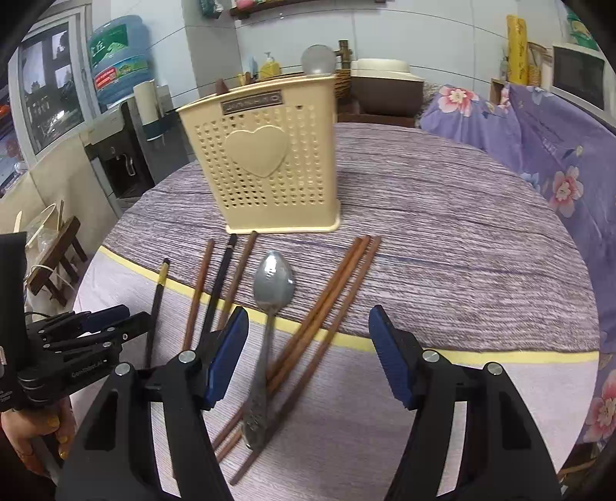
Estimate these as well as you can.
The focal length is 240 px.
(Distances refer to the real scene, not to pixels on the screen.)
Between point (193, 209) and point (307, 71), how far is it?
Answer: about 24.8 centimetres
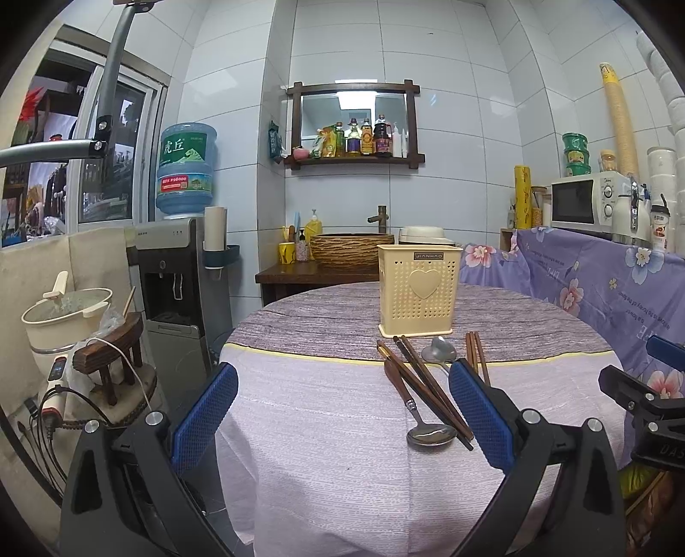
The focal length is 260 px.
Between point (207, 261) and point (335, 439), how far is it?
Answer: about 87.1 centimetres
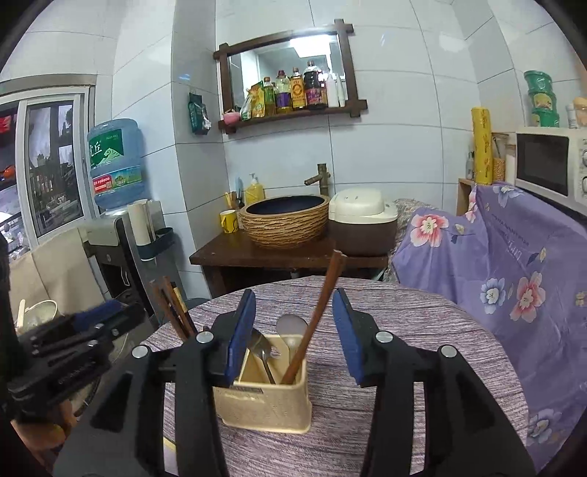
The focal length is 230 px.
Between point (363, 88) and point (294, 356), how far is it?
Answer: about 115.0 centimetres
